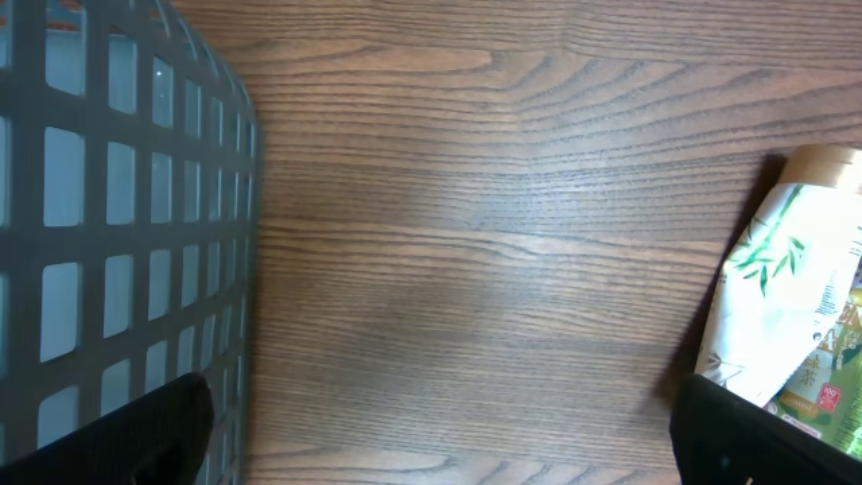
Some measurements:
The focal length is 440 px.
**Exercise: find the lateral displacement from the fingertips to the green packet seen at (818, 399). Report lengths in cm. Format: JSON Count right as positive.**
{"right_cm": 24.0}

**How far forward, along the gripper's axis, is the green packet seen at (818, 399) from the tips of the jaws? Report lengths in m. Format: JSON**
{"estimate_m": 0.129}

